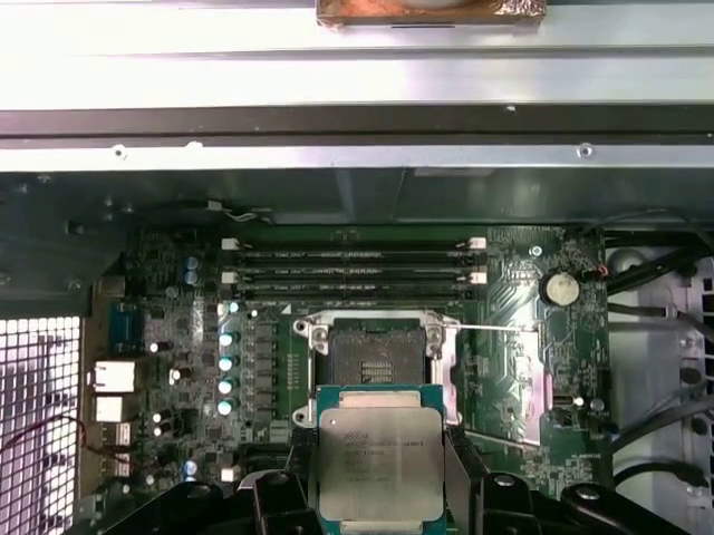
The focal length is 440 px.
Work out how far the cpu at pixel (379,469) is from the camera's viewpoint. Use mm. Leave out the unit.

150

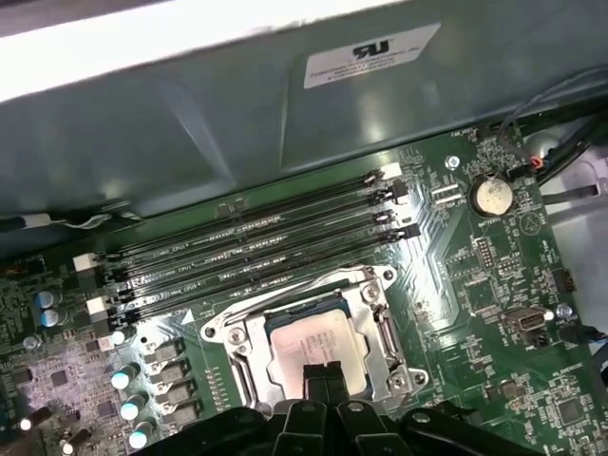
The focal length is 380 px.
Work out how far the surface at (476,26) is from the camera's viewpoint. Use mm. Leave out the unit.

86

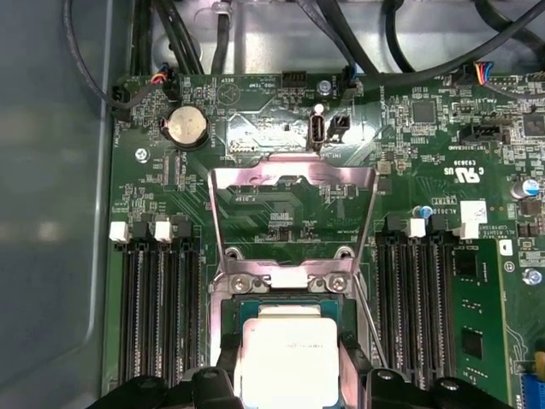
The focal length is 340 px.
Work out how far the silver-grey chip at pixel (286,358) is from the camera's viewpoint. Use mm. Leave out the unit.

149

